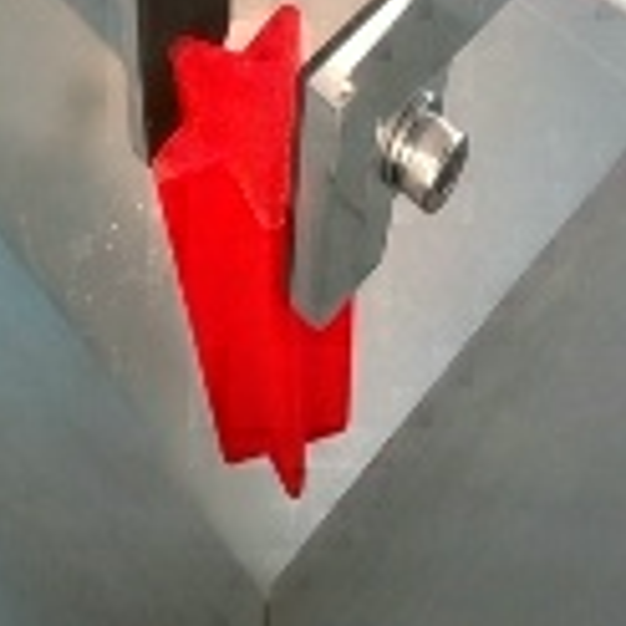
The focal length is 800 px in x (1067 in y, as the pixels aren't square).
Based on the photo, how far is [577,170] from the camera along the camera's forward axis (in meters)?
0.358

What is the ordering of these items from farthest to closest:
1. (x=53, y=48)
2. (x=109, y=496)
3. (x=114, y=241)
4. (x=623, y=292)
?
(x=53, y=48), (x=114, y=241), (x=623, y=292), (x=109, y=496)

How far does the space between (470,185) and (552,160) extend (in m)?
0.038

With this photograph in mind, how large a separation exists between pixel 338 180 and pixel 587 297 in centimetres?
19.1

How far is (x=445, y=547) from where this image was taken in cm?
22.7

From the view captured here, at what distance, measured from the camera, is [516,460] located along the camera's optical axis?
0.780ft

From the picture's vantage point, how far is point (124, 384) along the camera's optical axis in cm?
29.9

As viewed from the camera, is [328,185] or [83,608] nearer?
[328,185]

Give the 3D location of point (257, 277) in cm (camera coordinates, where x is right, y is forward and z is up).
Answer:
(-1.0, 13.7, 0.5)

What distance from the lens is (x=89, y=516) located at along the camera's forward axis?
0.754ft

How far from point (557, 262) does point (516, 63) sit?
9.9cm

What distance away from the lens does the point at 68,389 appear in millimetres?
268

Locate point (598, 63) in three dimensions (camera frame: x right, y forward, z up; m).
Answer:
(0.130, 0.386, 0.086)

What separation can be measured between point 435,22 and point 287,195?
0.033 meters

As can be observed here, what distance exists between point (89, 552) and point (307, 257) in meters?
0.127

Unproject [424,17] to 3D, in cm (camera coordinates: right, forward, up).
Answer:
(1.4, 10.7, 2.9)

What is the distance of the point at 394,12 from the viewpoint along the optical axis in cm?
10.7

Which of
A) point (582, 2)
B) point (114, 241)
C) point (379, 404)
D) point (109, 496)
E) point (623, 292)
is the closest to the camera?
point (109, 496)

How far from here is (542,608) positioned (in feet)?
0.629

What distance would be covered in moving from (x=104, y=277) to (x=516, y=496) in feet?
0.578

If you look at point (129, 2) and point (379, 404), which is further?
point (379, 404)

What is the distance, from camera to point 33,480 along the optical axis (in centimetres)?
22.5
